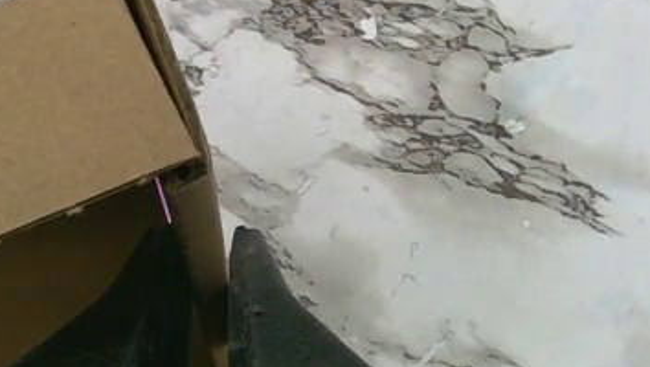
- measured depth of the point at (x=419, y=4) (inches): 9.9
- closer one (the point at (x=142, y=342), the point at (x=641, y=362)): point at (x=142, y=342)
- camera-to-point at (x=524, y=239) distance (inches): 8.2
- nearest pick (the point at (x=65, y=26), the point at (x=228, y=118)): point at (x=65, y=26)
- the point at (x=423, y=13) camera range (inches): 9.8
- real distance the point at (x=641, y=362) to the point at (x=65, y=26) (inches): 6.2
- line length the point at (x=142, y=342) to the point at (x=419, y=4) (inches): 7.2
